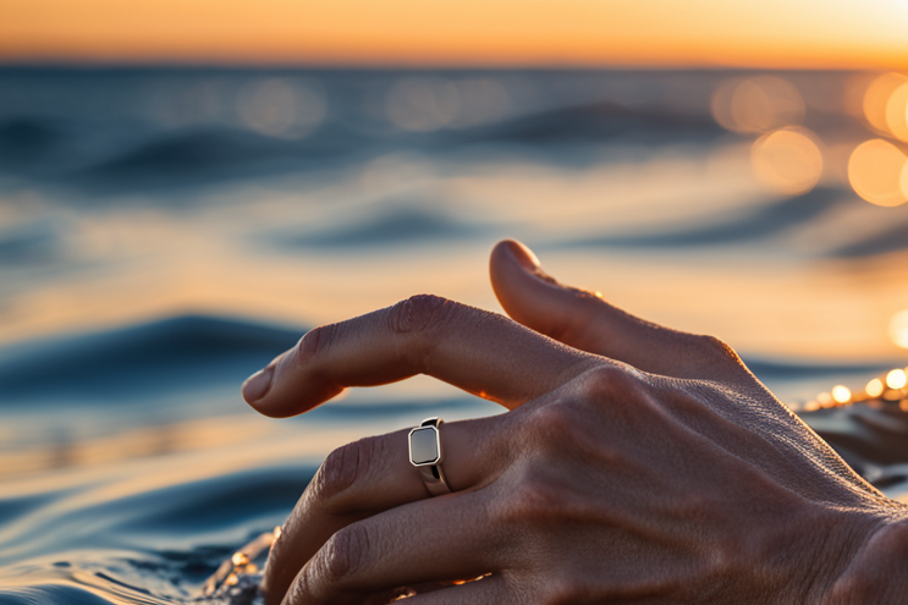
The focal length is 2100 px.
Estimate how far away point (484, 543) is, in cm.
58.5
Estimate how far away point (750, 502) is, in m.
0.593
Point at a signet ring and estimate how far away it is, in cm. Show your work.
Position in the image: (428, 455)
Endpoints: (423, 419), (434, 494)
Apparent size = sqrt((434 - 423)^2 + (494 - 419)^2) = 76 px
Physical size ≈ 2.1 cm
Depth = focal length * physical size / apparent size = 2100 * 2.1 / 76 = 58.0 cm
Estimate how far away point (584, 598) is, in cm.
58.7
